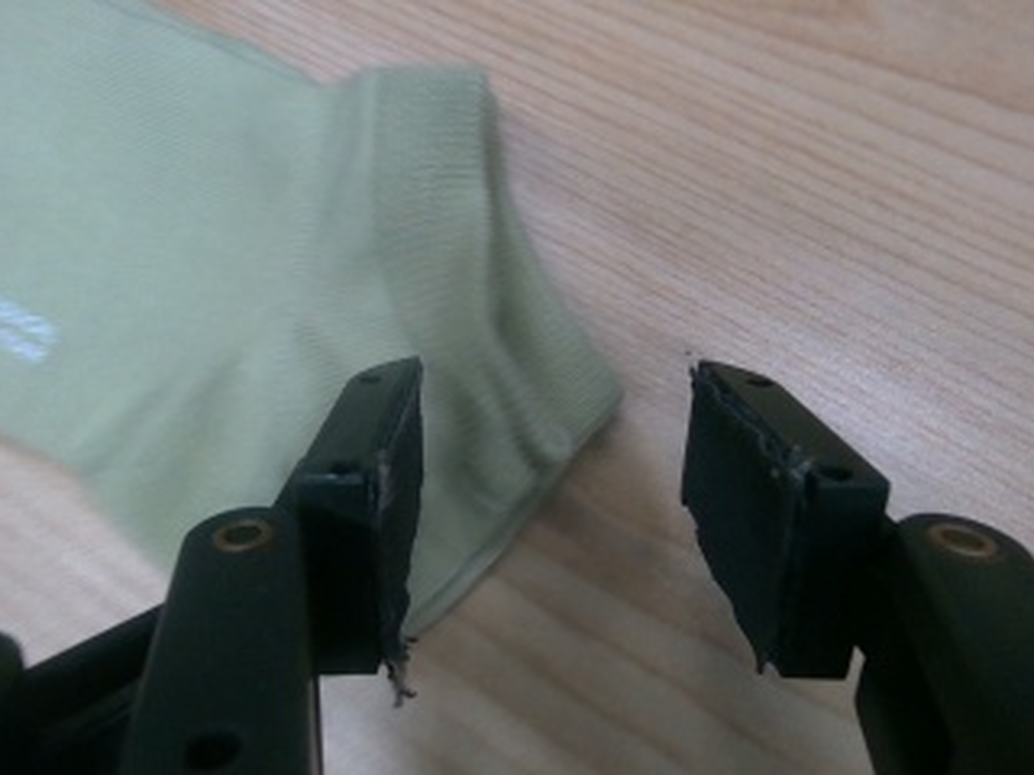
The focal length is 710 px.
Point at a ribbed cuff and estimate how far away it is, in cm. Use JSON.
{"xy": [450, 243], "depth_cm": 12.4}
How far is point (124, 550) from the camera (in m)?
0.116
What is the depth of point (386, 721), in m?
0.110
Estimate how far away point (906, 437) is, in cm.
12.1
